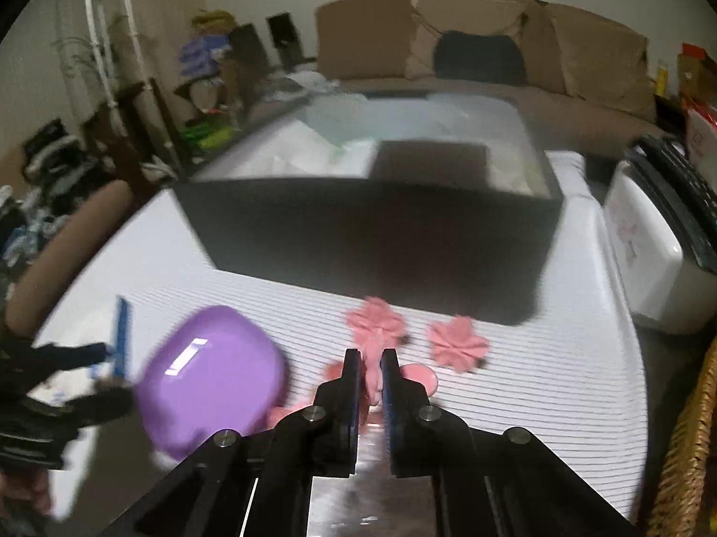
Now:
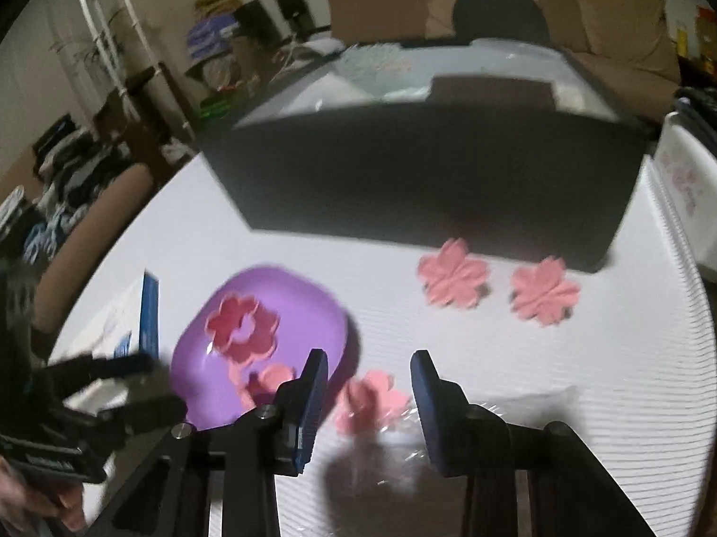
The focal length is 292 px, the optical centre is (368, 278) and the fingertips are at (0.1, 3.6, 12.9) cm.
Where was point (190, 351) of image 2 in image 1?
[152, 375]
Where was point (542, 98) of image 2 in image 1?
[476, 166]
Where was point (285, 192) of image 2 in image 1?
[239, 240]
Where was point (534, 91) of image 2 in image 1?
[469, 159]
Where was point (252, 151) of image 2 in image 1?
[212, 201]
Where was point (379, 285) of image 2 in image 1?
[313, 330]
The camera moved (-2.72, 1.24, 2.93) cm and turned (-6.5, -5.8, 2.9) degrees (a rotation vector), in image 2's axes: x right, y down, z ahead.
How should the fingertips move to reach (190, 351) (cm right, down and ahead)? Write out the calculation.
Match in image 1: (152, 375)
Lens distortion: too large to triangulate
Estimated depth ≈ 19.5 cm
Right of the camera ≈ -14.1 cm
Down from the camera ≈ 5.7 cm
Offset = (right, down, depth) - fingertips = (-14.1, 5.7, 19.5) - (0.1, 3.6, 12.9) = (-14.2, 2.1, 6.6) cm
Between the fingers? no
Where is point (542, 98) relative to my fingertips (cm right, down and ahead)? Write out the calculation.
Match in image 1: (476, 166)
Lens distortion: too large to triangulate
Estimated depth ≈ 14.7 cm
Right of the camera ≈ 12.1 cm
Down from the camera ≈ -12.6 cm
Offset = (right, down, depth) - fingertips = (12.1, -12.6, 14.7) - (0.1, 3.6, 12.9) = (12.0, -16.2, 1.8) cm
Between the fingers? no
